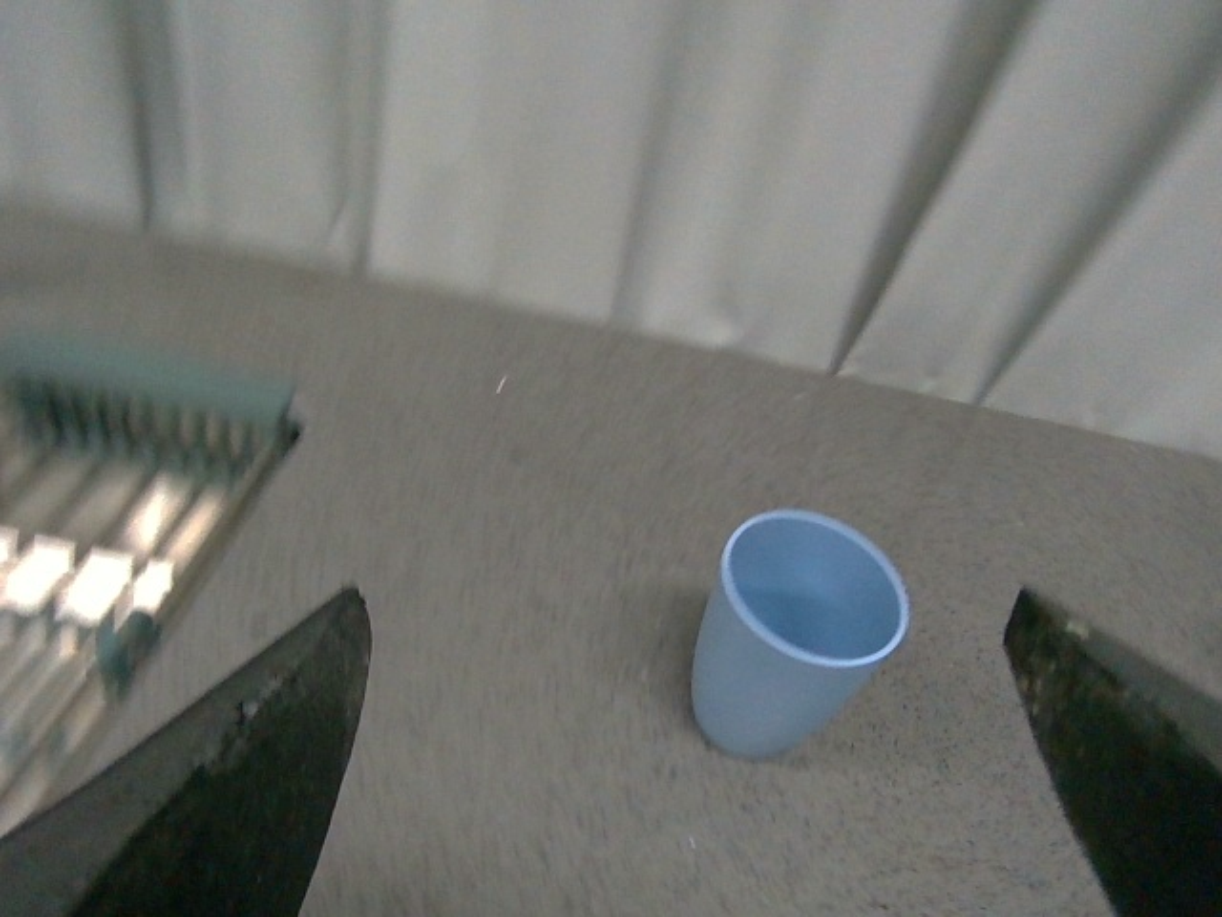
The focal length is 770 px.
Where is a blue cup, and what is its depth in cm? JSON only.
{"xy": [808, 602], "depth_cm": 36.3}
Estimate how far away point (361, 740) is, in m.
0.340
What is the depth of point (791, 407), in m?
0.592
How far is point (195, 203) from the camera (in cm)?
61.9
